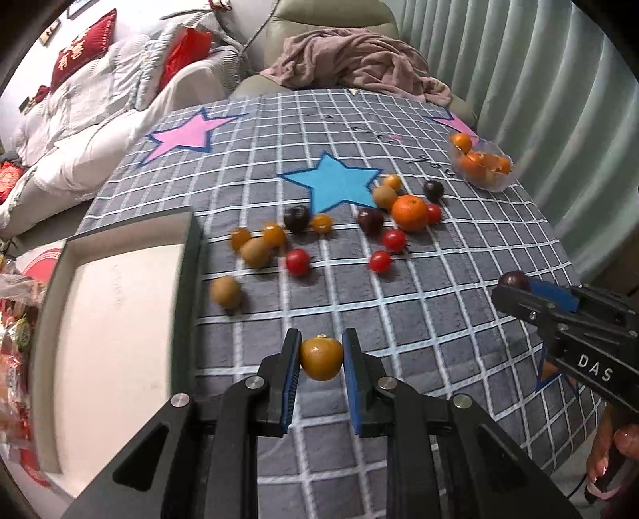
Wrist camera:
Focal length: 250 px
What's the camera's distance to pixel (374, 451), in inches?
5.4 in.

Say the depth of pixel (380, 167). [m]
0.306 m.

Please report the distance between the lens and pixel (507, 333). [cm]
18.6 cm.

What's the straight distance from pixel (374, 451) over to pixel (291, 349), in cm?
11.4 cm.

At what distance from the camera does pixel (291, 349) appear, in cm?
9.8 cm.

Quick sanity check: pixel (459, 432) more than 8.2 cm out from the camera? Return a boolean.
False

